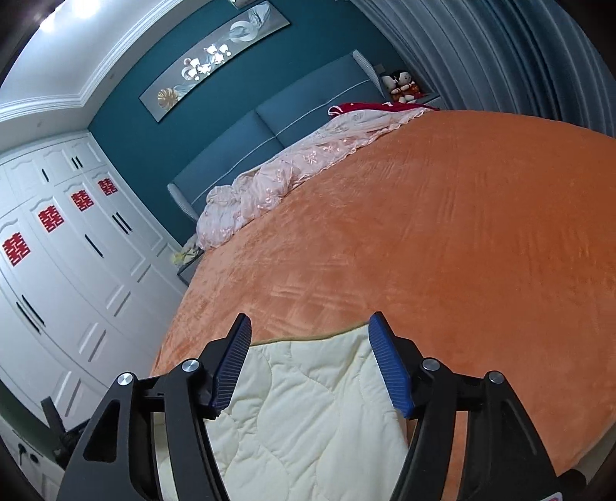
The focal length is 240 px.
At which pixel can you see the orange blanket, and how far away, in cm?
[443,239], 38.6 cm

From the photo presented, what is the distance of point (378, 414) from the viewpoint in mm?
218

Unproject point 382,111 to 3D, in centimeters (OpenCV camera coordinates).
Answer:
(45.2, -91.1, 121.7)

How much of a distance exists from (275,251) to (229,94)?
1.555 meters

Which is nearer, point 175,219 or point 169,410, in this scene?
point 169,410

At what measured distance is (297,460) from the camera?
8.44 inches

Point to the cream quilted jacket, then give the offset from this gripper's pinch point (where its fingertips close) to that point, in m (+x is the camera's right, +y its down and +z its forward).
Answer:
(308, 416), offset (-0.002, 0.170, 0.136)

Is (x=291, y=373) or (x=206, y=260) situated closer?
(x=291, y=373)

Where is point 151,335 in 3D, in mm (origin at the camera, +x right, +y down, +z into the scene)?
(-1108, 528, 1348)

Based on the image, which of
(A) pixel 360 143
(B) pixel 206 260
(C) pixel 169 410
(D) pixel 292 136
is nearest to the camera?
(C) pixel 169 410

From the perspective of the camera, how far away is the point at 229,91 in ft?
4.897

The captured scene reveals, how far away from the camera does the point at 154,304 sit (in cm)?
152.8

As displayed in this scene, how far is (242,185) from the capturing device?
57.98 inches

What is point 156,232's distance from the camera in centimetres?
194.3

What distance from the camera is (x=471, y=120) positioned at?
2.208ft

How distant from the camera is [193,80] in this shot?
1.401 metres

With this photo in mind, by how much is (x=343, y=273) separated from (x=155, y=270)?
1.838 m

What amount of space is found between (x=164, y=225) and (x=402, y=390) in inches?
96.98

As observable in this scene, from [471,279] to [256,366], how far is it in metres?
0.389
